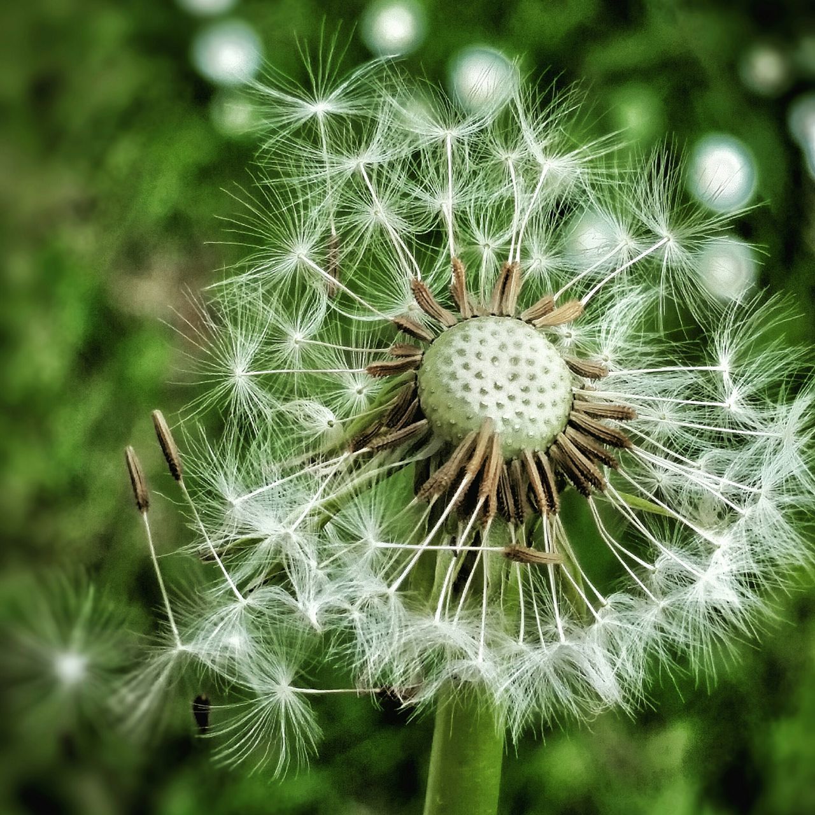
Input: Let's figure out how wide the brown seed cluster @ 482,447 is.
Output: Approx. 11mm
Input: depth of the brown seed @ 491,479
Output: Approx. 58mm
Input: How far is the bumpy seed head center @ 495,384 away from the brown seed @ 491,479?
Output: Approx. 4mm
